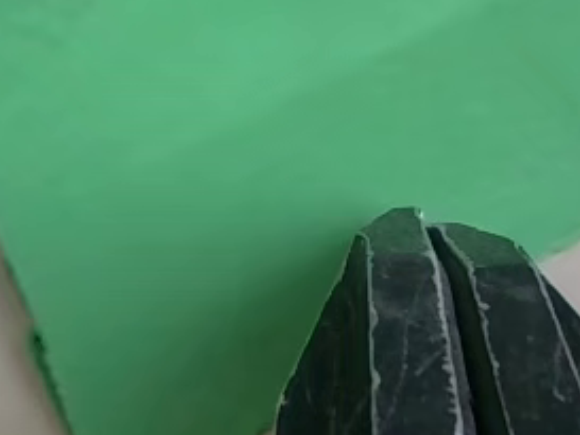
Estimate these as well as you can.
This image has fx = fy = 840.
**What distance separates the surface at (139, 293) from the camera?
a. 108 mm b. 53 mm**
a.

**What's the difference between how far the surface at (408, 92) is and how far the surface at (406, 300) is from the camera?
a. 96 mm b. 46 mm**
b.

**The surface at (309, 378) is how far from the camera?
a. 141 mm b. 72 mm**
b.

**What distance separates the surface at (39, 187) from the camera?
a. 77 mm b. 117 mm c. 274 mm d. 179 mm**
b.

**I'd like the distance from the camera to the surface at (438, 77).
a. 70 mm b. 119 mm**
b.

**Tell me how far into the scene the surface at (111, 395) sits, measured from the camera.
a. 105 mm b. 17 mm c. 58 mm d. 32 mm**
a.

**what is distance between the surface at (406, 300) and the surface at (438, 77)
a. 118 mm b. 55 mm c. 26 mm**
b.

